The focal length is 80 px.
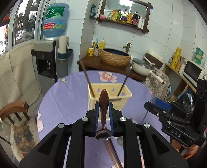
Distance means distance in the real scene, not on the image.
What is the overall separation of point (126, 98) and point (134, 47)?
1.06m

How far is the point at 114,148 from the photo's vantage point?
0.22 m

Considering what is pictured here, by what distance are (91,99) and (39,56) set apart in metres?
0.83

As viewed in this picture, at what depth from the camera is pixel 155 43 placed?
92.5cm

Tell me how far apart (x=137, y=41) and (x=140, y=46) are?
3.35 inches

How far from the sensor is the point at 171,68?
886 millimetres

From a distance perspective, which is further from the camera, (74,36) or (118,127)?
(74,36)

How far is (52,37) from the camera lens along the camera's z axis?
1.895 ft

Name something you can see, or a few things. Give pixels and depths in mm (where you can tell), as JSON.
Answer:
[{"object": "white pan", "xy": [143, 67], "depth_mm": 728}, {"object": "wooden-handled spoon", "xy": [104, 103], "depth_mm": 119}, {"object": "cat cushion", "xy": [23, 134]}, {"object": "water dispenser", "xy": [46, 62]}, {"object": "woven basin", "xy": [115, 57], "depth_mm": 765}, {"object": "cream utensil basket", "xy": [124, 103], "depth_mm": 275}]

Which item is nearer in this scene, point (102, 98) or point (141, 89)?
point (102, 98)

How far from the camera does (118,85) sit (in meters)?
0.30

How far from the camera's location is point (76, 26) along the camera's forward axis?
66.0 cm

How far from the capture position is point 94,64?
0.82 m

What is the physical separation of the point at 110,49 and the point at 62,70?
68.6 centimetres

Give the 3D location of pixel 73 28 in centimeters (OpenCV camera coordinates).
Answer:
(-32.8, -60.7, 67.8)

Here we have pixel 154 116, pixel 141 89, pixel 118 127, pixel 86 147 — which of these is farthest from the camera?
pixel 141 89

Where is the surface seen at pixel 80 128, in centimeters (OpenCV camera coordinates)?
(-2.1, 4.0, 6.0)

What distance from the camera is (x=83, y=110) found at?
34.9cm
